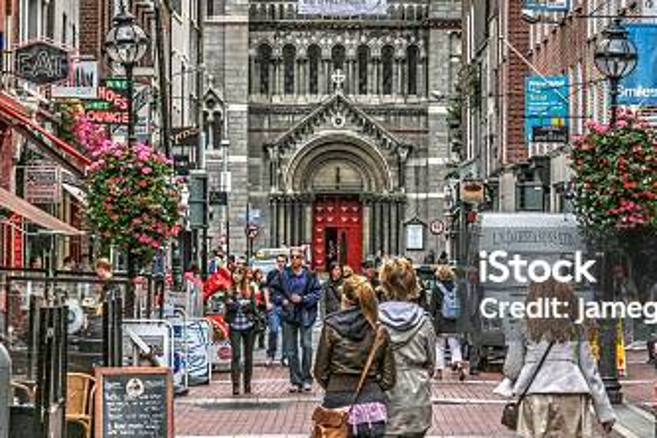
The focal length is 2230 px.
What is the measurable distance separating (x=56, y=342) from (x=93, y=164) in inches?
793

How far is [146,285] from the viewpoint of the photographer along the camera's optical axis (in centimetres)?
3614

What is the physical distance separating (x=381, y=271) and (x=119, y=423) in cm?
394

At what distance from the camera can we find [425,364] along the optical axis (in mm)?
14101

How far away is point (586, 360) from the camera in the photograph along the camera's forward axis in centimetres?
1430

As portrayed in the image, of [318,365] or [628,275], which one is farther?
[628,275]

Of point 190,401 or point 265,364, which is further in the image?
point 265,364

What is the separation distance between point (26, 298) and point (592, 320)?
171 inches

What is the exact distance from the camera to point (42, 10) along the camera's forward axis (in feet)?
144

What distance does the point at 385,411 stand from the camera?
44.9 feet

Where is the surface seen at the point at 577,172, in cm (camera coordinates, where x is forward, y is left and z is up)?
(3300, -369, 69)

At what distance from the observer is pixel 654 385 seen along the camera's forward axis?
29.7m

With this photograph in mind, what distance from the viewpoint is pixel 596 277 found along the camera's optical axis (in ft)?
55.3

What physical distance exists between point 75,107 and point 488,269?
25.4 meters

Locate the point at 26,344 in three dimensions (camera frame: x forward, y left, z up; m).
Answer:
(16.98, 2.29, -0.95)

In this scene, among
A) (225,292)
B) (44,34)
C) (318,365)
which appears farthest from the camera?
(44,34)

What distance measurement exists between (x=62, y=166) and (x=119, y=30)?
809cm

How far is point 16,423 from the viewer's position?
1654 centimetres

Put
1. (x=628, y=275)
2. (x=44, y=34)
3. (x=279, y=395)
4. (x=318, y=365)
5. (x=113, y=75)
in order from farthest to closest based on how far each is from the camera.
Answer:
1. (x=113, y=75)
2. (x=44, y=34)
3. (x=279, y=395)
4. (x=628, y=275)
5. (x=318, y=365)

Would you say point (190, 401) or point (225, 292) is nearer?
point (190, 401)

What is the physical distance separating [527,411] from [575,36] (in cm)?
4269

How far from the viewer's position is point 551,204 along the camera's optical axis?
203ft

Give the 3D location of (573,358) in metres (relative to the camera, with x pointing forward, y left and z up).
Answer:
(14.23, -1.56, -0.89)
